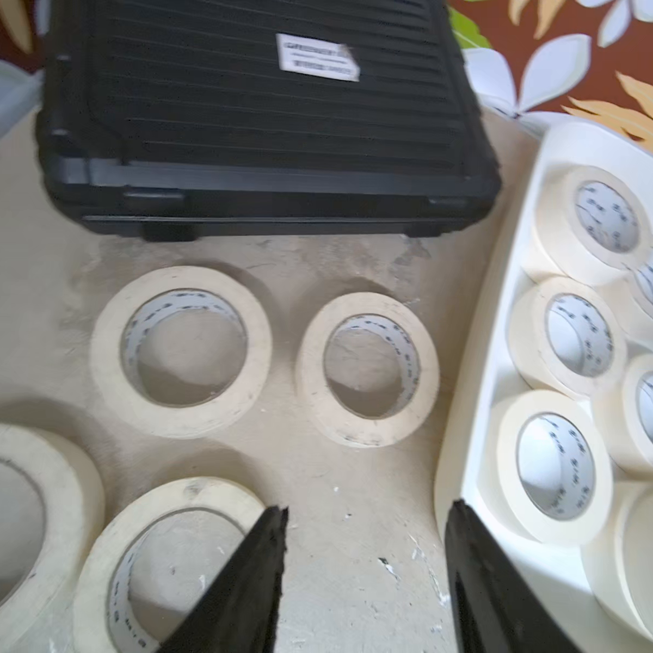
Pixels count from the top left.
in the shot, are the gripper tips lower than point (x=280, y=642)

No.

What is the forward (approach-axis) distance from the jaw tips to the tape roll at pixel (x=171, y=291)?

About 18.2 cm.

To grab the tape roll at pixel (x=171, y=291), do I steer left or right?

Left.

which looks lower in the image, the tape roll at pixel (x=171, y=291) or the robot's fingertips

The robot's fingertips.

